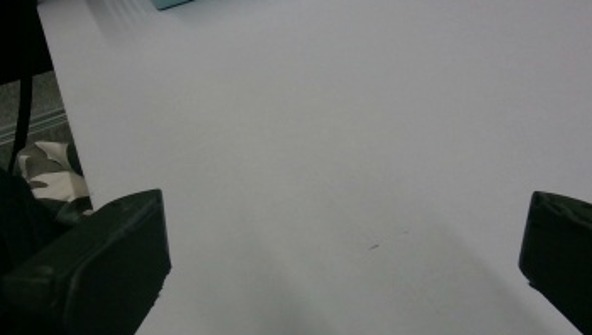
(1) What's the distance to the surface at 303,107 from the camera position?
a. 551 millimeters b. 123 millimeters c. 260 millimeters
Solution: c. 260 millimeters
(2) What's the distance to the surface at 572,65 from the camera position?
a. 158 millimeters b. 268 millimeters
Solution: b. 268 millimeters
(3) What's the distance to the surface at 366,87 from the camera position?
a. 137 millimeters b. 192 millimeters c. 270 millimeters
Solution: c. 270 millimeters
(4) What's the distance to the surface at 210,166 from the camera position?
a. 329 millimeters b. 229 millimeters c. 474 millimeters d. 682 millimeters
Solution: b. 229 millimeters
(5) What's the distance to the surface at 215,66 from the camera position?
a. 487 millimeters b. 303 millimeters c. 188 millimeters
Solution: b. 303 millimeters
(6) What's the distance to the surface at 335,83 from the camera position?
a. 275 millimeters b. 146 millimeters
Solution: a. 275 millimeters
